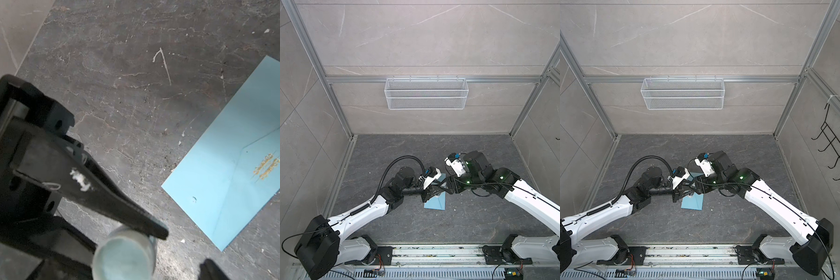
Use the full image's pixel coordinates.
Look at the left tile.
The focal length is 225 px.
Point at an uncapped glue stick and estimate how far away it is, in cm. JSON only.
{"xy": [122, 273], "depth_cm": 8.6}
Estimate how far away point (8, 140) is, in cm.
10.1
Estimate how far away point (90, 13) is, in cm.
48.8
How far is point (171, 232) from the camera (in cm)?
31.7
